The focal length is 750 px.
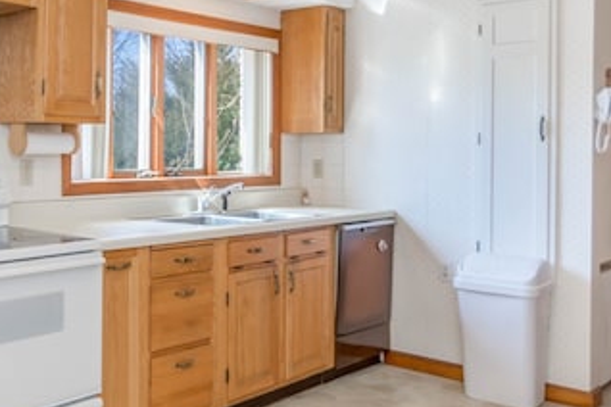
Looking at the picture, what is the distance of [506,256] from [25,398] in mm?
2553

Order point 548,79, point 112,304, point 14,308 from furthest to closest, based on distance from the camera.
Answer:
1. point 548,79
2. point 112,304
3. point 14,308

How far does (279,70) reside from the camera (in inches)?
183

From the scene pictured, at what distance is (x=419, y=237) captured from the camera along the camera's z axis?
4.43m

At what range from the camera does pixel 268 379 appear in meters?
3.65

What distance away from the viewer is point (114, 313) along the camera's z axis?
2871mm

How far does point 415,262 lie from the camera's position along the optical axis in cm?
444

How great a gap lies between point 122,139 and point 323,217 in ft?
3.70

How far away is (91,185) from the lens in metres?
3.51

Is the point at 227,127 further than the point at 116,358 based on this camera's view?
Yes

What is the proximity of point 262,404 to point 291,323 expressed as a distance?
0.41 meters

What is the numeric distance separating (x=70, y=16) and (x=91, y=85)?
0.30 meters

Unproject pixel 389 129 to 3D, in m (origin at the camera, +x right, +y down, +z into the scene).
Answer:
(0.48, -0.44, 4.51)

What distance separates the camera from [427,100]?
14.3 feet

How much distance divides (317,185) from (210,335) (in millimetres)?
1740

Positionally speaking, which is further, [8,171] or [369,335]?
[369,335]

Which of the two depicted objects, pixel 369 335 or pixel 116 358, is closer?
pixel 116 358

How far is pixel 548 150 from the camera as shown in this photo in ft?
12.9

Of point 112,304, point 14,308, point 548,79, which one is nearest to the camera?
point 14,308

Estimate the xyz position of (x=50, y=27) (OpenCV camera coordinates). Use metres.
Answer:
(-1.02, -0.71, 2.88)

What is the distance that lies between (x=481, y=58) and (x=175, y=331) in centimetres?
221

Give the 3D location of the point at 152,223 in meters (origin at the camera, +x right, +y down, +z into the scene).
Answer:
(-0.72, 0.10, 3.49)

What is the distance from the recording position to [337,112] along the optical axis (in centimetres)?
460
